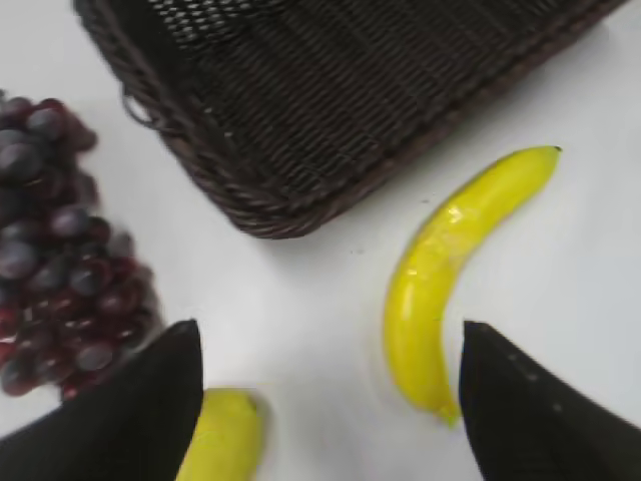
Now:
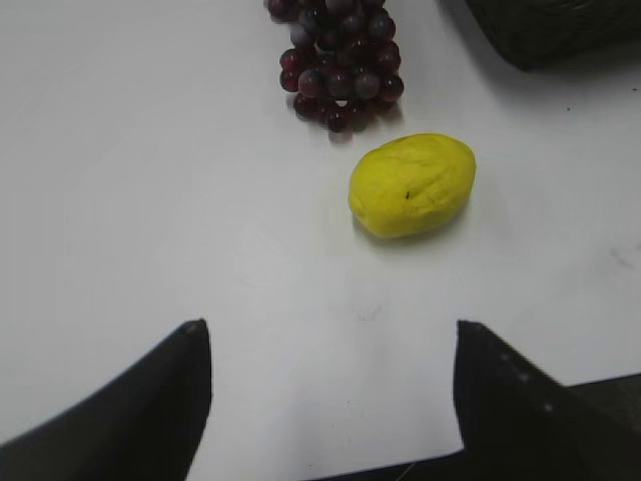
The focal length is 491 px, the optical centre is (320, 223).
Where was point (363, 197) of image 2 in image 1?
out of view
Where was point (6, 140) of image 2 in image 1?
out of view
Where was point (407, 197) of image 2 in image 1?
out of view
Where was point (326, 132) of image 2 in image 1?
hidden
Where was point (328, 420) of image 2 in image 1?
out of view
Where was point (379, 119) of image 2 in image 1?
hidden
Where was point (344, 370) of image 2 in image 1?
out of view
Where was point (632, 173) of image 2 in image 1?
hidden
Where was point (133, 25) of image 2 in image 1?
out of view
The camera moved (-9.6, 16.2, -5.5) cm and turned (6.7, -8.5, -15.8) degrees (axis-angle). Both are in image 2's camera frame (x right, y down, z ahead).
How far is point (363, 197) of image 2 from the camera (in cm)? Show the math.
Match in image 1: out of view, so can't triangulate
Estimated depth ~ 27.5 cm
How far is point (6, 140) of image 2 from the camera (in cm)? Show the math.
Match in image 1: out of view, so can't triangulate
Estimated depth ~ 34.0 cm
